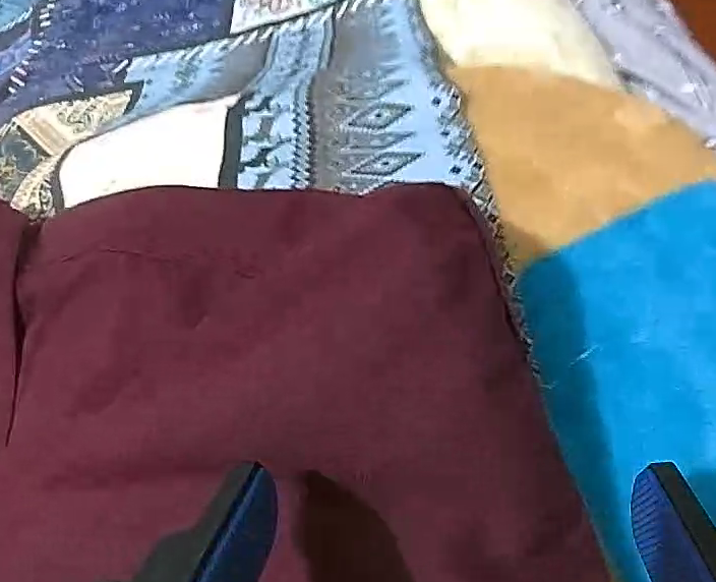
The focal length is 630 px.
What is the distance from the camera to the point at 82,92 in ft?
1.213

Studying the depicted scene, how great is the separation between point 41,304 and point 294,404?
0.484 ft

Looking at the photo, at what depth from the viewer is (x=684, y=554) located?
0.076 m

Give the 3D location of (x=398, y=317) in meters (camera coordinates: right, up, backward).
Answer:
(0.008, -0.006, -0.129)

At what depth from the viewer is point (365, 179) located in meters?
0.200

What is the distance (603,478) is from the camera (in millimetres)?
136

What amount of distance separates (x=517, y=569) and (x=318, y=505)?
0.041 m

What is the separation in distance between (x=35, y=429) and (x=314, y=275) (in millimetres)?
135

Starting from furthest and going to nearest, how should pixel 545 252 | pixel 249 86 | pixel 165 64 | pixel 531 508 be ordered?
pixel 165 64 > pixel 249 86 > pixel 545 252 > pixel 531 508

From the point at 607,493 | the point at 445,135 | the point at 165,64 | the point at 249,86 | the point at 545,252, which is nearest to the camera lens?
the point at 607,493

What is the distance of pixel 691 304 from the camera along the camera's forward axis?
0.485 ft

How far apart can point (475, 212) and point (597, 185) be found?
0.198ft

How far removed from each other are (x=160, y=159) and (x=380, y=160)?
9.2 centimetres

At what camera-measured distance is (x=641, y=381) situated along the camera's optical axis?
0.471ft

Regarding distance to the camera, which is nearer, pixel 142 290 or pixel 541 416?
pixel 541 416

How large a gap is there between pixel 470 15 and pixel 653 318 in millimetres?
253

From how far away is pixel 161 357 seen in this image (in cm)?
16.6

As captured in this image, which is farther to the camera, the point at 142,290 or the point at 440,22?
the point at 440,22

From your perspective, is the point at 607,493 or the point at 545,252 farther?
the point at 545,252

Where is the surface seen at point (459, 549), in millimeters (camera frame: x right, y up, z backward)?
(18, -49, -110)

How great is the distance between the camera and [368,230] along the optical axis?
0.138 m

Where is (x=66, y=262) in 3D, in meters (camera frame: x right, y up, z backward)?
(-0.110, 0.012, -0.219)

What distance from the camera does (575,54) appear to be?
0.310 meters
